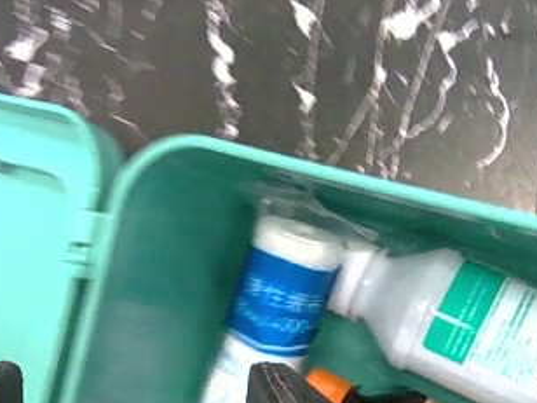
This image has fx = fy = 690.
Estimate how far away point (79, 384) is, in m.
0.199
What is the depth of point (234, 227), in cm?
24.8
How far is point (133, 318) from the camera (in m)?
0.213
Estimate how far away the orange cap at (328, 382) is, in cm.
24.6
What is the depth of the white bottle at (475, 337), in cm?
22.3
